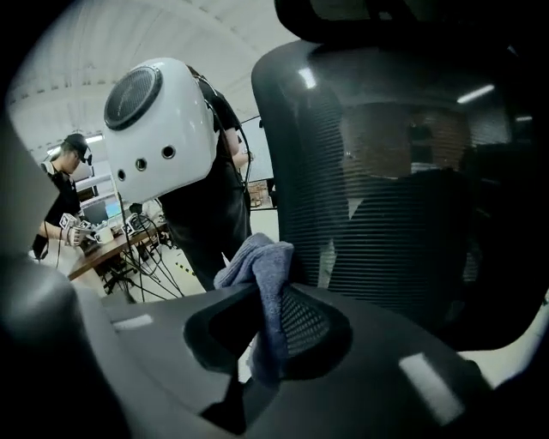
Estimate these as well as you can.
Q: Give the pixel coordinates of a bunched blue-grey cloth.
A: [258, 258]
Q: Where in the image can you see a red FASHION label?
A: No red FASHION label in view, so I can't say.
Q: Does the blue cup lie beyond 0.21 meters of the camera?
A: No blue cup in view, so I can't say.
